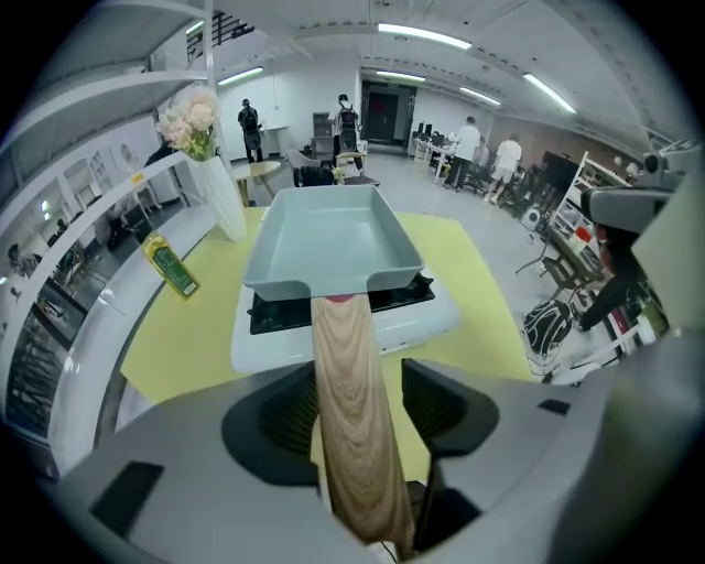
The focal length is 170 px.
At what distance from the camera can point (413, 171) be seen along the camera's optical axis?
3.72 m

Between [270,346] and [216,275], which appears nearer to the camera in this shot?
[270,346]

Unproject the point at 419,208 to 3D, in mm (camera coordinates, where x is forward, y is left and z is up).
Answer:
(2267, -945, 1080)

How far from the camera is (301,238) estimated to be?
0.21 m

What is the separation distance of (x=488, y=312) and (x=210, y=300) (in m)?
0.54

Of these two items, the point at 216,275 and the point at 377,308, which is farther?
the point at 216,275

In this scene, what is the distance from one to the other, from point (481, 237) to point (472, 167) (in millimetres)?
2259

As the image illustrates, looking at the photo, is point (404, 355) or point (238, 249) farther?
point (238, 249)

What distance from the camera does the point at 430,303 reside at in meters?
0.18

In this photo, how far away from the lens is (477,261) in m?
0.37

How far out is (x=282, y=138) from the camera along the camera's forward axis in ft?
9.76

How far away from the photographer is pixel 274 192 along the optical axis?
2.24 meters

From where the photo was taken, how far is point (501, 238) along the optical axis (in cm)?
197.7

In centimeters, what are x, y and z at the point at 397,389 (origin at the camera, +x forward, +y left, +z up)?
(19.2, -5.4, -14.1)

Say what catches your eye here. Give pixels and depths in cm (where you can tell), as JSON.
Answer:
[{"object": "handle", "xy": [350, 419]}, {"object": "stove", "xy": [430, 318], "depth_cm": 17.0}, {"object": "pan", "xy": [331, 237]}]

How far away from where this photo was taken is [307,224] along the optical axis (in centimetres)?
23.1

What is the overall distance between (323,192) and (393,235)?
13.7 centimetres

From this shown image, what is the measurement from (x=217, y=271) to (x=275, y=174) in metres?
3.44
